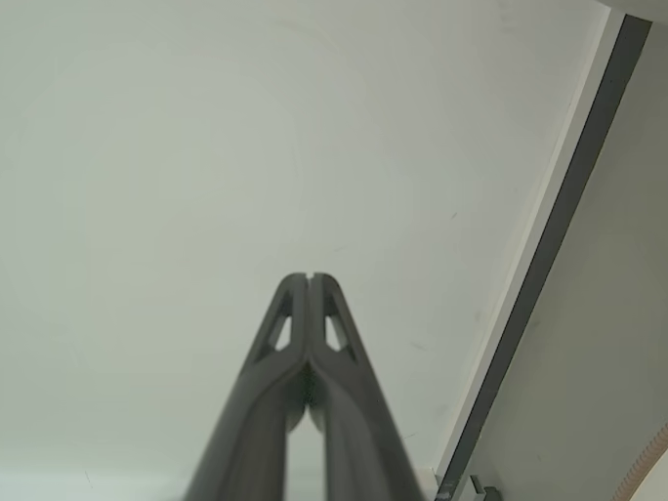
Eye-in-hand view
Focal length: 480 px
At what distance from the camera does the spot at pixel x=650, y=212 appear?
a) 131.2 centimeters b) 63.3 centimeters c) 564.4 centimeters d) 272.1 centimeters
b) 63.3 centimeters

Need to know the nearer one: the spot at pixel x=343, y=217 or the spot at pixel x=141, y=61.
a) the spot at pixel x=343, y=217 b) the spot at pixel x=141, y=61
b) the spot at pixel x=141, y=61

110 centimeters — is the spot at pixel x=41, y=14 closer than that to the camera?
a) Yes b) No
a) Yes

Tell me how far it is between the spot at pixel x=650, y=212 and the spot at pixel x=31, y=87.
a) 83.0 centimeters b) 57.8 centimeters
a) 83.0 centimeters

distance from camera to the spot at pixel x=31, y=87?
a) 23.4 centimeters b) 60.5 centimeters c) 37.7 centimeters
b) 60.5 centimeters

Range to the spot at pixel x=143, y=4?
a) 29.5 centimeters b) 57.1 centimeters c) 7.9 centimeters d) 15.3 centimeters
b) 57.1 centimeters

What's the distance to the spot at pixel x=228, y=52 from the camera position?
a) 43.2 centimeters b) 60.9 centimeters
b) 60.9 centimeters

